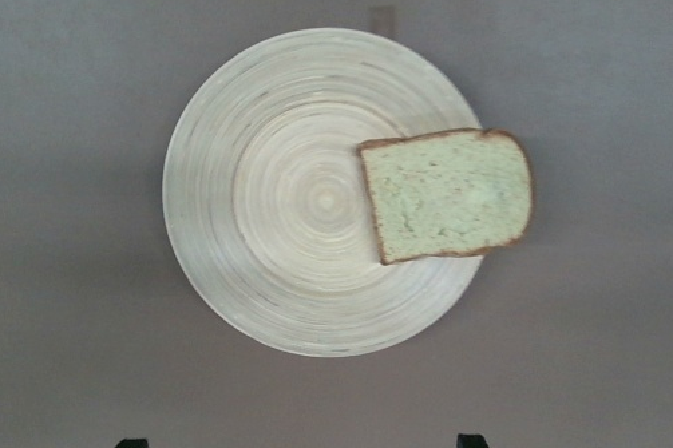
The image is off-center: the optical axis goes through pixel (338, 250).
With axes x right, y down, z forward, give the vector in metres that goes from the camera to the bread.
(0.095, -0.047, 0.449)

